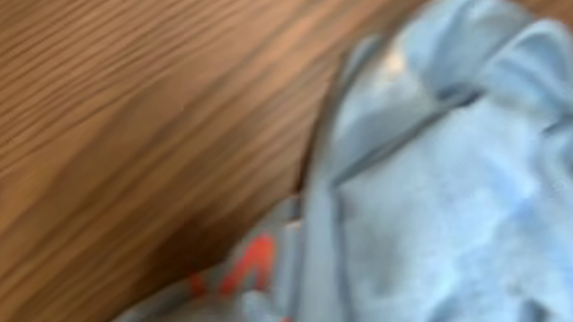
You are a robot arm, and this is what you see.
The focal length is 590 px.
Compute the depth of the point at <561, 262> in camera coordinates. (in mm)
249 millimetres
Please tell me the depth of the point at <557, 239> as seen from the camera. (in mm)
249 millimetres
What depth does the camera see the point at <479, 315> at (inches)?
10.0 inches
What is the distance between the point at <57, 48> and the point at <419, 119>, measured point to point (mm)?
162 millimetres
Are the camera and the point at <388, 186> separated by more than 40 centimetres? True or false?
False
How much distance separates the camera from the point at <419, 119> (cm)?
25.6 centimetres
